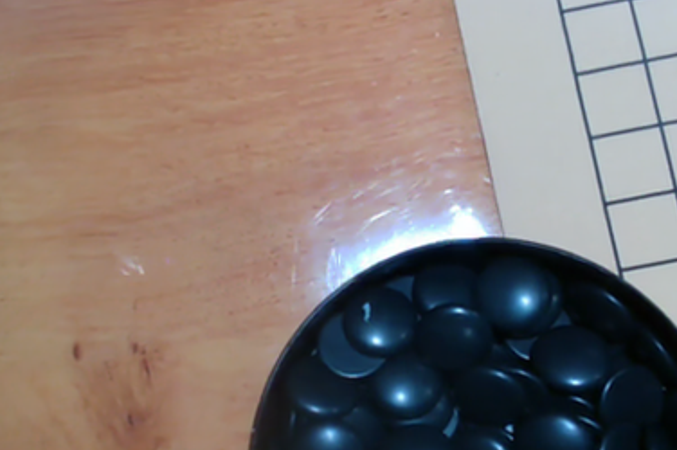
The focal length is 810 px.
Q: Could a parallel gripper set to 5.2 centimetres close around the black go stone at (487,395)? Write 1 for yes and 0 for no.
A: 1
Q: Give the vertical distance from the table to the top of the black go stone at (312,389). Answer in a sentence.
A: Its top is 3.9 centimetres up.
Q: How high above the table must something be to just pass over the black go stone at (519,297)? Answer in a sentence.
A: It reaches 3.9 centimetres.
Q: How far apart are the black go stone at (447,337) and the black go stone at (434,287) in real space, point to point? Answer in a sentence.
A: That's roughly 1.5 centimetres.
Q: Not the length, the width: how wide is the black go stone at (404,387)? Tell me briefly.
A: About 1.8 centimetres across.
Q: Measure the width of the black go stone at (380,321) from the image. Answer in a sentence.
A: It measures about 2.0 centimetres.
